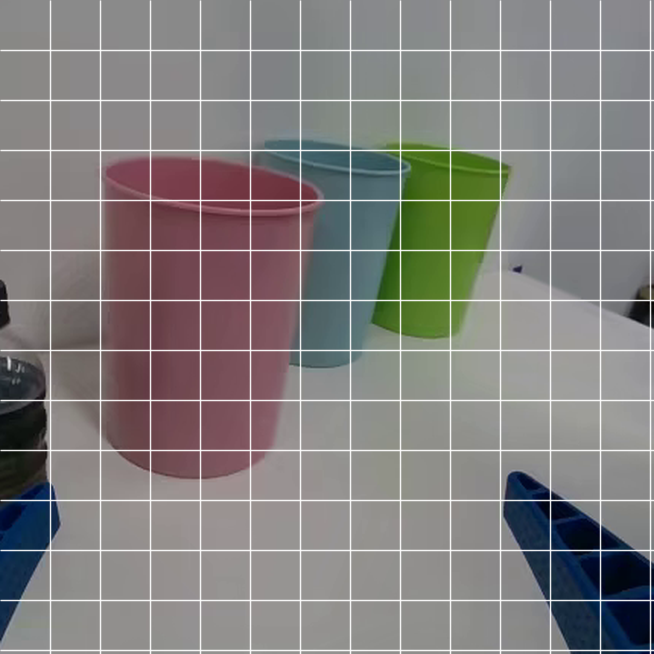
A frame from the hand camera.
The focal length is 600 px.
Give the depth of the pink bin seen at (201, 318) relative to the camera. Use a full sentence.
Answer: The pink bin seen at (201, 318) sits 0.420 metres from the camera.
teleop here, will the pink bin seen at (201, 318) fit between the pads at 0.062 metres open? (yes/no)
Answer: no
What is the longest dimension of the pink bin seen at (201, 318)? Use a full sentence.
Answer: The overall length of the pink bin seen at (201, 318) works out to 0.270 metres.
